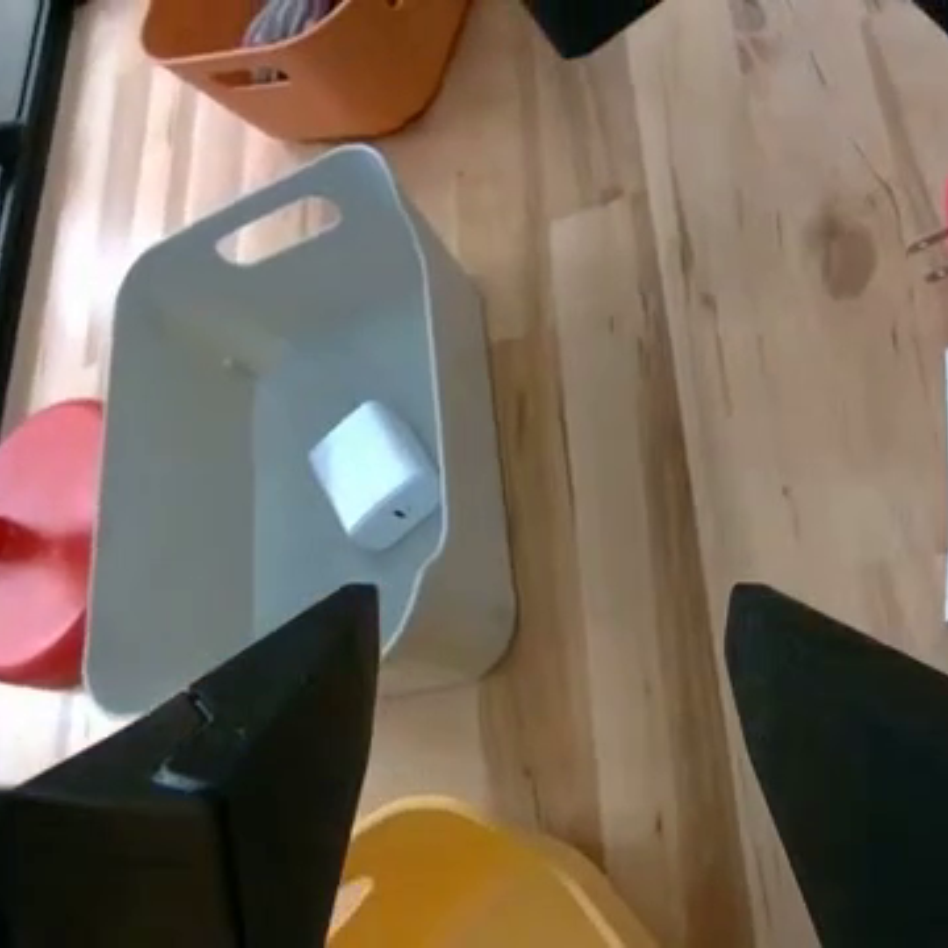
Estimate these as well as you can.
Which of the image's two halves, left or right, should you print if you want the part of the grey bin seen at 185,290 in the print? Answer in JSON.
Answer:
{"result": "left"}
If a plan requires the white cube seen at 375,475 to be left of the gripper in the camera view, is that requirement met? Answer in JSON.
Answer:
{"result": "yes"}
